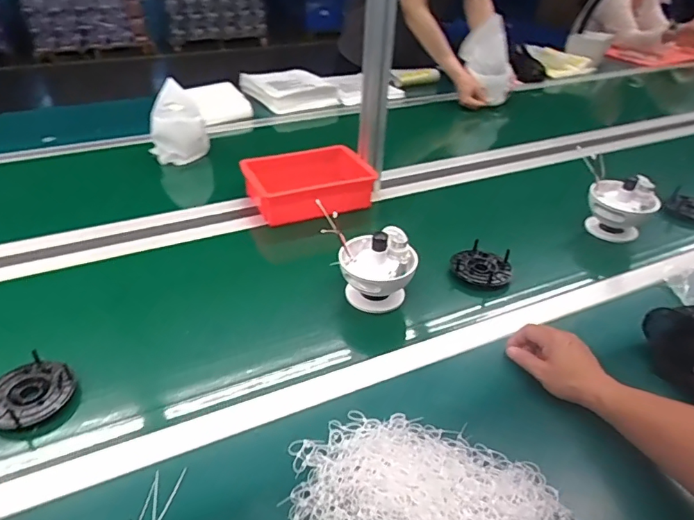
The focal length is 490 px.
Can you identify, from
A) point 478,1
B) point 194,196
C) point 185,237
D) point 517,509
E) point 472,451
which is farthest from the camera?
point 478,1

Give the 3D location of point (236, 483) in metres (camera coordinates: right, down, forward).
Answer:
(-0.120, 0.243, 0.514)

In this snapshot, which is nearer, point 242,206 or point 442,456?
point 442,456

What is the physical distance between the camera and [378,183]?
1.12 m

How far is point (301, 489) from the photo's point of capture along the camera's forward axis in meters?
0.51

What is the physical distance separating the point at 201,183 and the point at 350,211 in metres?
0.42

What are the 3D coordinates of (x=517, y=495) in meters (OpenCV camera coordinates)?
(0.176, 0.244, 0.499)

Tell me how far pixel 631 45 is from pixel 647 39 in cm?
6.4

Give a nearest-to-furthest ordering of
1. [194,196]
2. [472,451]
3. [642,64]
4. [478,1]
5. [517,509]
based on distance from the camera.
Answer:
[517,509] → [472,451] → [194,196] → [478,1] → [642,64]

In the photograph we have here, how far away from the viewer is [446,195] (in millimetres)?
1095

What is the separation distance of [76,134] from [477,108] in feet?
3.89

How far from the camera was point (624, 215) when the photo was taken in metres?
0.93

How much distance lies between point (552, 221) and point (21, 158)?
4.008ft

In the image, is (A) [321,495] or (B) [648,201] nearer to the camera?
(A) [321,495]

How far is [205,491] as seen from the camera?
50.5 centimetres

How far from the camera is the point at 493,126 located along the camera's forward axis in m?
1.58

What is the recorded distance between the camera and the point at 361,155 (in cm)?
103.7

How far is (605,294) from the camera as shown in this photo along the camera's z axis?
88.2 cm

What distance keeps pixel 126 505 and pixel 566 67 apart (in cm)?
208.4

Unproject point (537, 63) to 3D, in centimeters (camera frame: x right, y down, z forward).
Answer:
(69.6, -71.9, 187.4)

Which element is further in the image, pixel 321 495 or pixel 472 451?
pixel 472 451

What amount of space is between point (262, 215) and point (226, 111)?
0.58 meters

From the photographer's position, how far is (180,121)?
43.87 inches
